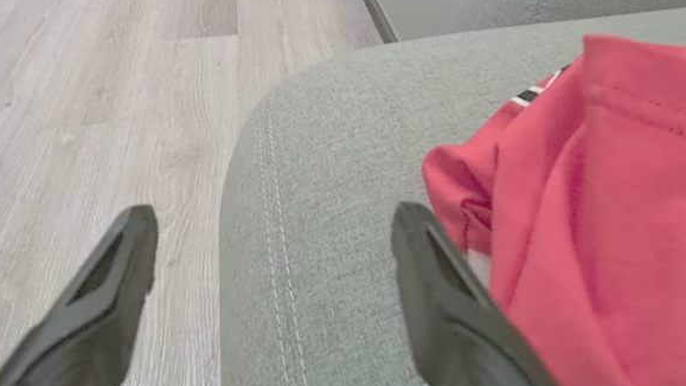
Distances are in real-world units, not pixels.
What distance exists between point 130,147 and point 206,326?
368 mm

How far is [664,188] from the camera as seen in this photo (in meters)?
0.16

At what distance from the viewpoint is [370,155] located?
0.32 m

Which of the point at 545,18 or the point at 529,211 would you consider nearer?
the point at 529,211

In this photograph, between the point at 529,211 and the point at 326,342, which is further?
the point at 326,342

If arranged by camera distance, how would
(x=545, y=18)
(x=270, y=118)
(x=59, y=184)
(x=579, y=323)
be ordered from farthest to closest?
(x=59, y=184) > (x=545, y=18) > (x=270, y=118) > (x=579, y=323)

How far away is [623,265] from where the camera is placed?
6.31 inches

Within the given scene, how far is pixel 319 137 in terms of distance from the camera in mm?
340

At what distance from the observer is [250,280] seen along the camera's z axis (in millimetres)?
288

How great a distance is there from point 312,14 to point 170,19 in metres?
0.31

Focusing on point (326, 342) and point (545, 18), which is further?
point (545, 18)

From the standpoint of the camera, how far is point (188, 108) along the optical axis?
977mm

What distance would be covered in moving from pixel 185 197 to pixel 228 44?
0.46m

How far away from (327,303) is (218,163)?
2.097 feet

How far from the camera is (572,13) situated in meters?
0.58

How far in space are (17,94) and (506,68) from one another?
0.95m

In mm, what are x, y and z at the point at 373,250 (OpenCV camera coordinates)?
(13, 25, 267)

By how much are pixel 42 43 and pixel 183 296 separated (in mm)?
794

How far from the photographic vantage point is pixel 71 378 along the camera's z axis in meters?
0.08

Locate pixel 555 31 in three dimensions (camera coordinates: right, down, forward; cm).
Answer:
(14.2, -10.9, 40.8)

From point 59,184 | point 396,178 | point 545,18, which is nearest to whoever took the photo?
point 396,178

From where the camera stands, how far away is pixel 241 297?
28.7 cm

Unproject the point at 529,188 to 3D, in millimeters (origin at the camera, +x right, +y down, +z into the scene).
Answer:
(53, -2, 181)
